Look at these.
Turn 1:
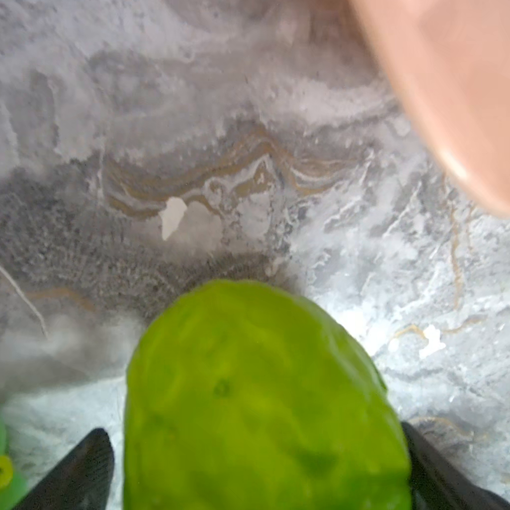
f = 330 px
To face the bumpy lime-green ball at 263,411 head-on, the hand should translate 3 mm right and 29 mm up.
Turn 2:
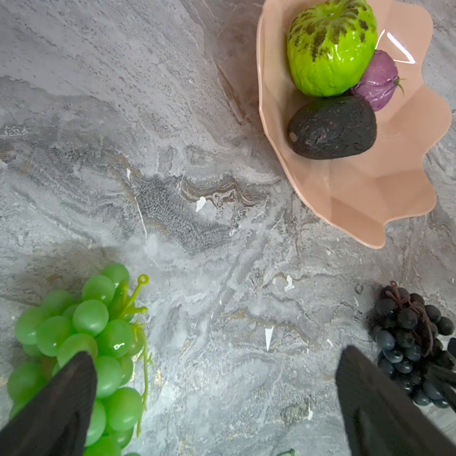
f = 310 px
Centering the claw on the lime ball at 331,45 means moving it 94 mm right and 75 mm up.
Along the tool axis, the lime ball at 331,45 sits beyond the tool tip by 197 mm.
